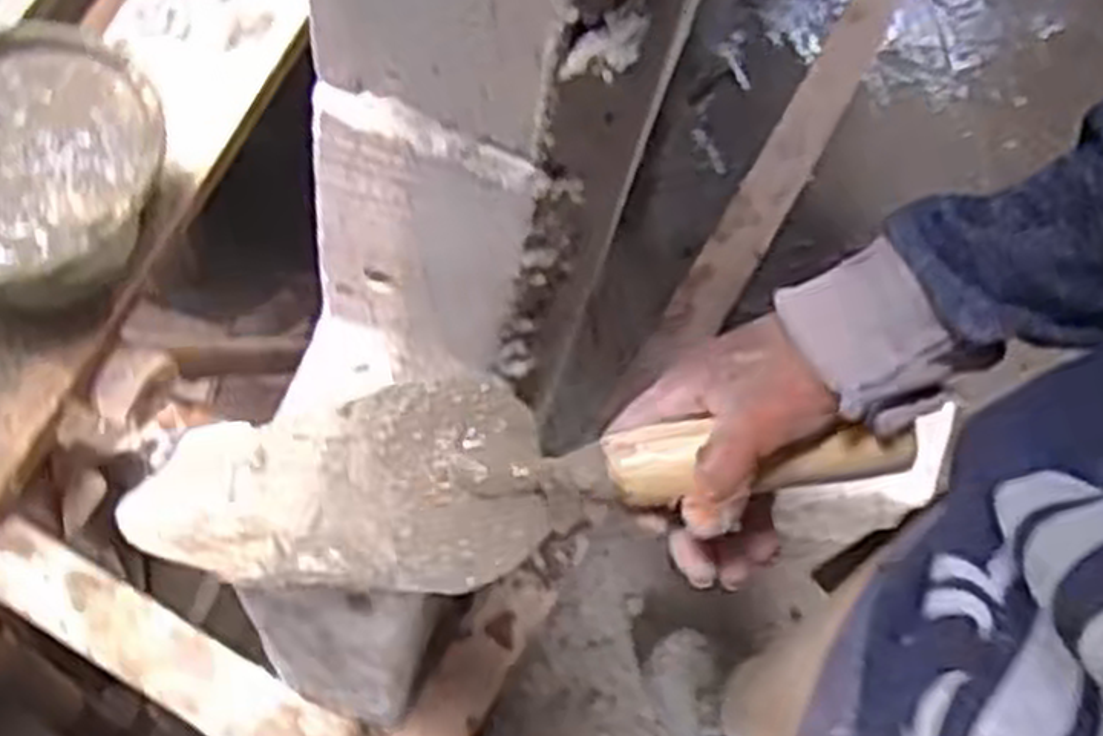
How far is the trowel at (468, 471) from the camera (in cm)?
52.3
